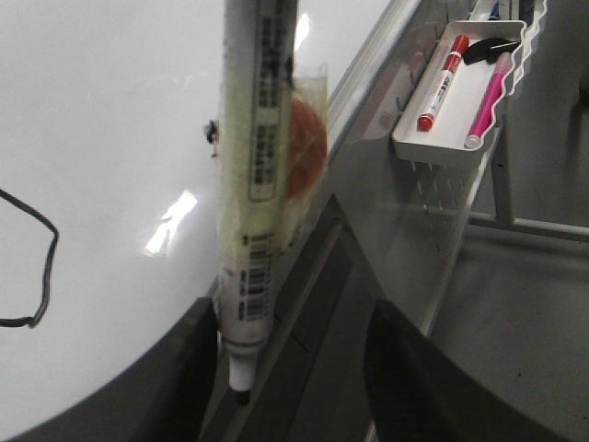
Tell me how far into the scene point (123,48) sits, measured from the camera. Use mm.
232

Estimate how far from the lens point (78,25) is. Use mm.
225

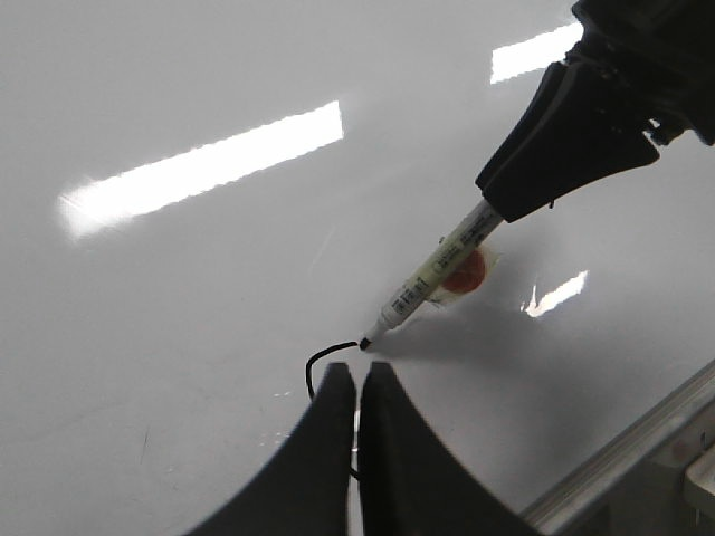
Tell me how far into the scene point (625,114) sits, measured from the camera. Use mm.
223

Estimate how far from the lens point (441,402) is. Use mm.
311

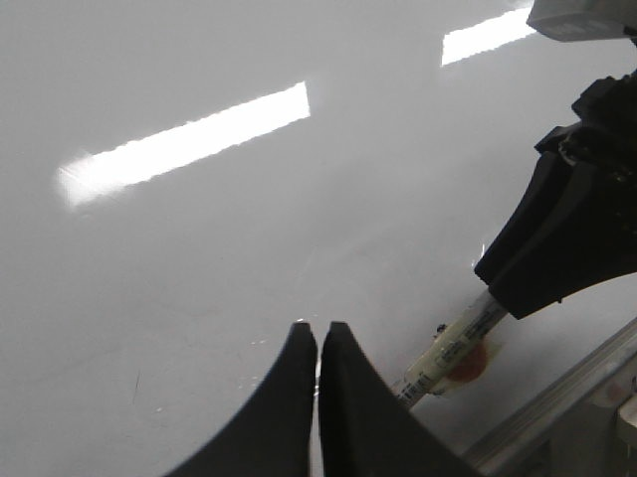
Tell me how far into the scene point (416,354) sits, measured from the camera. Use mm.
314

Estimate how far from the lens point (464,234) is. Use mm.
360

